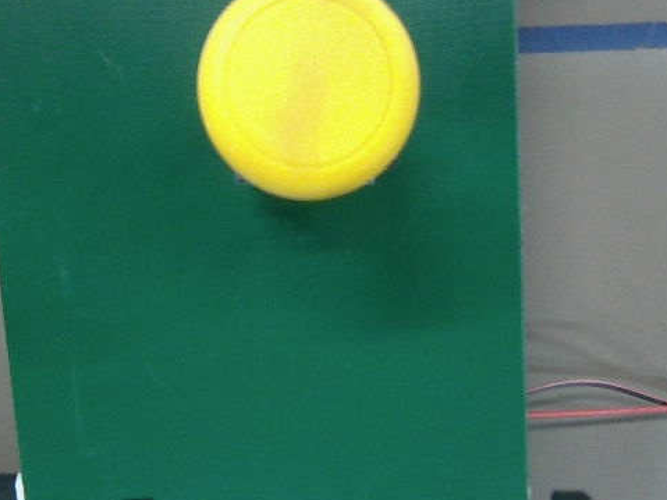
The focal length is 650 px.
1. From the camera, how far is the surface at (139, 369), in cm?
roughly 18.2 centimeters
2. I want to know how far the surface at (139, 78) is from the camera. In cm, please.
roughly 17.6 centimeters
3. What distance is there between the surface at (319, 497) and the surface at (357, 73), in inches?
roughly 4.8 inches
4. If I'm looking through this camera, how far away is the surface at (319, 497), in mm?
roughly 189 millimeters
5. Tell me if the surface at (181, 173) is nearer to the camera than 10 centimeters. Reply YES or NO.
NO
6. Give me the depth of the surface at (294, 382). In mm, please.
roughly 186 millimeters
